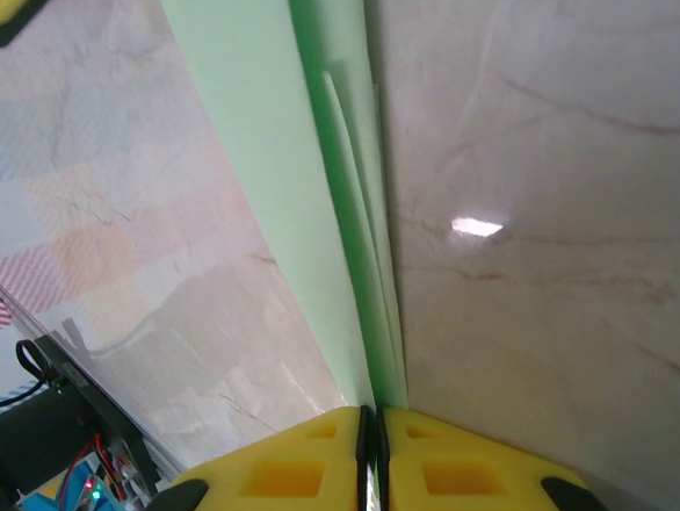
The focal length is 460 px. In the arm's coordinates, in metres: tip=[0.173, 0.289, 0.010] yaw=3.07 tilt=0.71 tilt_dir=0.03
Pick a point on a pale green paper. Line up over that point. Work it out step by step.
Pale green paper: pixel (230, 23)
Where the gripper would land: (376, 427)
Gap right in the picture ≈ -0.030 m
Gap up in the picture ≈ 0.073 m
Picture right, in the arm's axes = (cos(yaw), sin(yaw)) = (cos(3.07), sin(3.07)) = (-0.997, 0.072)
Picture up, in the arm's axes = (-sin(yaw), cos(yaw)) = (-0.072, -0.997)
Move = gap right × picture right + gap up × picture up = -0.030 × (-0.997, 0.072) + 0.073 × (-0.072, -0.997) = (0.025, -0.075) m
New position = tip + move = (0.173, 0.289) + (0.025, -0.075) = (0.198, 0.214) m
Length of the move = √(0.025² + (-0.075)²) = 0.079 m
Lined up before the move (within 0.02 m)? 0.079 ≥ 0.02, so no
